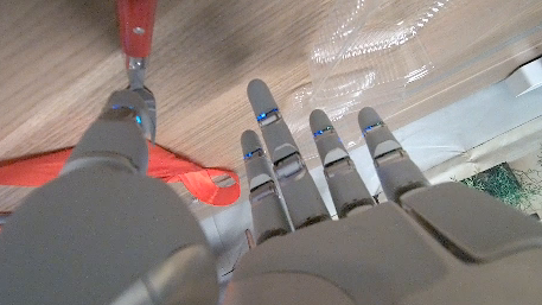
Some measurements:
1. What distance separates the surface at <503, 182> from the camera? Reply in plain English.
Along the camera's viewing axis, the surface at <503, 182> is 572 mm out.
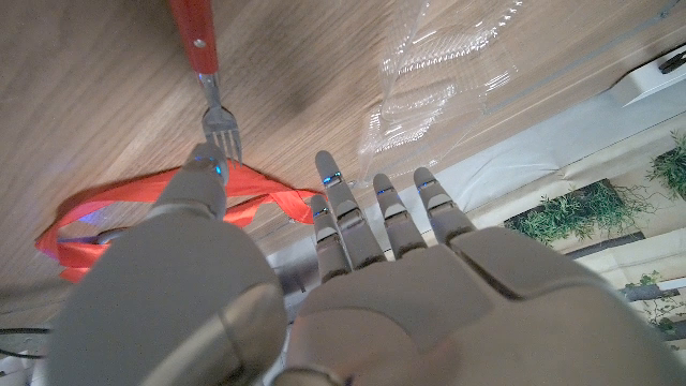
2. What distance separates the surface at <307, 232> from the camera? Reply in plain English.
Along the camera's viewing axis, the surface at <307, 232> is 757 mm out.
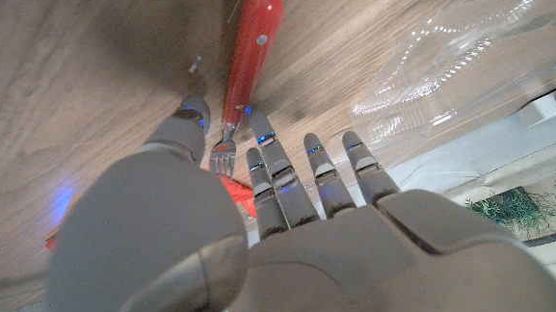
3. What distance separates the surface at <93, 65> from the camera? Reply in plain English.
Along the camera's viewing axis, the surface at <93, 65> is 99 mm out.
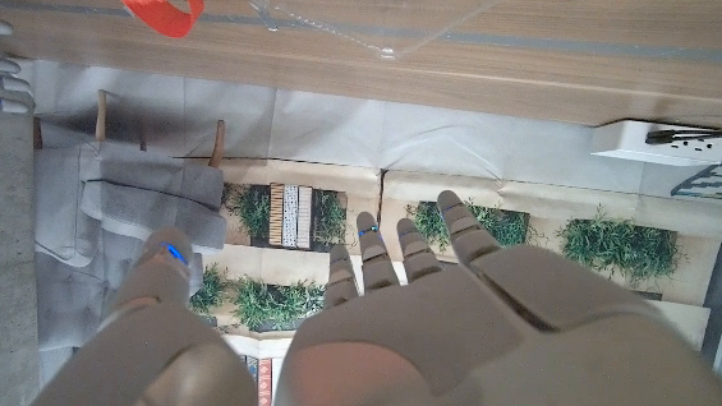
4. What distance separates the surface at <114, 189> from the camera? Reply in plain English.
Along the camera's viewing axis, the surface at <114, 189> is 662 mm out.
